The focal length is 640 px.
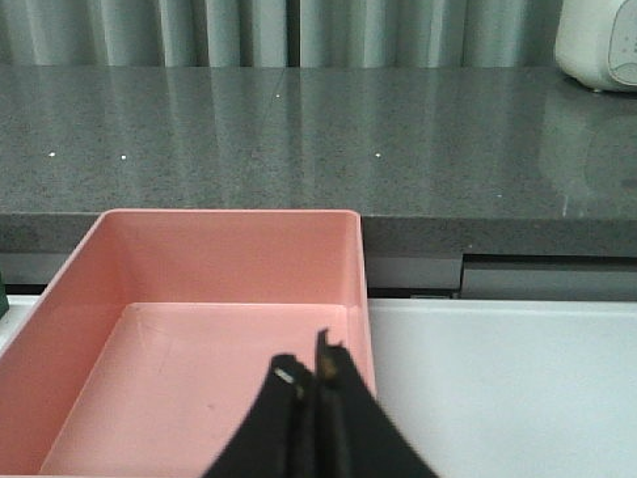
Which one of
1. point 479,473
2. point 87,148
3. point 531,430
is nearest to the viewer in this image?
point 479,473

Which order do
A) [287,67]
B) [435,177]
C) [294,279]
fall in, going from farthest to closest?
[287,67] → [435,177] → [294,279]

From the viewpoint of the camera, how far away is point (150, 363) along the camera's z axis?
1.829 ft

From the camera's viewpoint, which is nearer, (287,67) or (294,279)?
(294,279)

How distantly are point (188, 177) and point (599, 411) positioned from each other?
455mm

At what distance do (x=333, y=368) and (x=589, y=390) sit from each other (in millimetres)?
497

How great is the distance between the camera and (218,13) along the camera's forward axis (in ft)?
3.824

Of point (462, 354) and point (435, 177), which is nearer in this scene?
point (462, 354)

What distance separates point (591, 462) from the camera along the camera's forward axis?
0.474 meters

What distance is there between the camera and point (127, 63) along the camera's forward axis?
1.212 meters

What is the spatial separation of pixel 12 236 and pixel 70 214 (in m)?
0.066

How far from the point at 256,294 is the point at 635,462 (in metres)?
0.346

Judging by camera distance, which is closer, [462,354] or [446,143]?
[462,354]

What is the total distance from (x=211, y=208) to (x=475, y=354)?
0.923 feet

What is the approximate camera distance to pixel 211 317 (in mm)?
619

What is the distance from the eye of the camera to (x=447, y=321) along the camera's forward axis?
0.625 m

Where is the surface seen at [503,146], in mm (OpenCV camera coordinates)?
(226, -114, 795)

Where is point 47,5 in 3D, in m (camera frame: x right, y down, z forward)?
(-0.495, -0.426, 1.166)

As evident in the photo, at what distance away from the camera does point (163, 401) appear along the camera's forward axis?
516mm

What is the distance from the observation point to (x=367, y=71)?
3.764 ft

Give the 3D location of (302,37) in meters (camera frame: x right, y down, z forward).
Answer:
(-0.030, -0.373, 1.185)

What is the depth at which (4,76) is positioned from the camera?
1.103 metres
